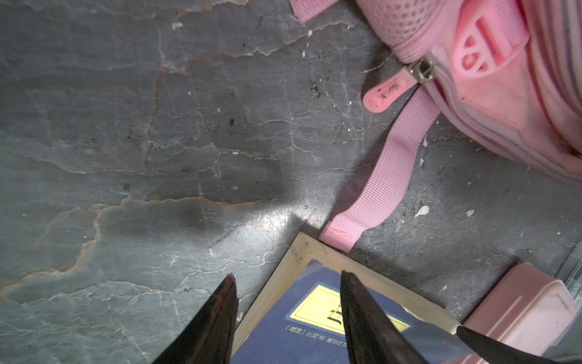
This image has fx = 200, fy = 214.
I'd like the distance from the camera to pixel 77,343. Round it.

about 0.12 m

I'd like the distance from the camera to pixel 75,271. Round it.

about 0.11 m

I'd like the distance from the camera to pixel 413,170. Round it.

about 0.14 m

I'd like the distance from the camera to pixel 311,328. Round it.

about 0.13 m

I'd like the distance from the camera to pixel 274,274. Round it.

about 0.13 m

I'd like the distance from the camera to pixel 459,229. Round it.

about 0.17 m

